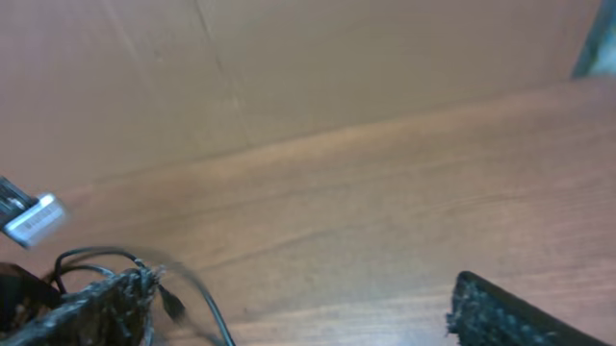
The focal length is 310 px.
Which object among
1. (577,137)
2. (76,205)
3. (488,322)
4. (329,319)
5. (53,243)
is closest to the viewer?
(488,322)

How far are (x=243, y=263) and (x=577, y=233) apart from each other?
0.44 m

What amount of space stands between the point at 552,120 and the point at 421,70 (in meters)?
0.24

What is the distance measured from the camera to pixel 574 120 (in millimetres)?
519

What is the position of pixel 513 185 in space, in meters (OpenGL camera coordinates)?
(0.303, -0.021, -0.451)

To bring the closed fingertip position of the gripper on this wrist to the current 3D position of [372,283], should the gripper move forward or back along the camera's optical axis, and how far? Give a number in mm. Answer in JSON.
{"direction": "forward", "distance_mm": 300}

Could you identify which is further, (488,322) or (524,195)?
(524,195)

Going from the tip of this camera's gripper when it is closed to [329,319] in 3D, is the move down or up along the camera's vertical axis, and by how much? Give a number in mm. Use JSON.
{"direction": "down", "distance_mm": 143}

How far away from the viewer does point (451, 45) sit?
0.56 m

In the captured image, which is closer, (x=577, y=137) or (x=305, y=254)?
(x=305, y=254)

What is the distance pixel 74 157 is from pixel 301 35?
0.56 m

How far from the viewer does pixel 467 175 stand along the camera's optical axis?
19.12 inches

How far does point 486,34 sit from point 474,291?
0.61m

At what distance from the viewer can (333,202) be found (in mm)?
508

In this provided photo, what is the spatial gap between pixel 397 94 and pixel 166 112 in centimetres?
46.2

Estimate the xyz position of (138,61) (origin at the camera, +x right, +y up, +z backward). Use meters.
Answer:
(-0.298, 0.197, -0.552)

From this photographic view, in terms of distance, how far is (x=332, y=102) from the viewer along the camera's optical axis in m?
0.62

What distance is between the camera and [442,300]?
0.36 m

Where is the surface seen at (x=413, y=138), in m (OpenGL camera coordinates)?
(0.200, 0.060, -0.578)

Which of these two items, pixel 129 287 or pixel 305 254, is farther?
pixel 305 254

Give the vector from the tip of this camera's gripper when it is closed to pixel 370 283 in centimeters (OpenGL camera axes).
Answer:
(8.2, -10.7, -30.1)

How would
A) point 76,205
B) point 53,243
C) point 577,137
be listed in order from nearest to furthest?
1. point 577,137
2. point 53,243
3. point 76,205

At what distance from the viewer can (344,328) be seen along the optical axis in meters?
0.36

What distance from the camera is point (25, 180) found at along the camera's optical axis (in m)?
0.71

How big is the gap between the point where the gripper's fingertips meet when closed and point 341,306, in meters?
0.32

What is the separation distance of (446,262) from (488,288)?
0.35 m

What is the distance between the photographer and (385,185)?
50.9 cm
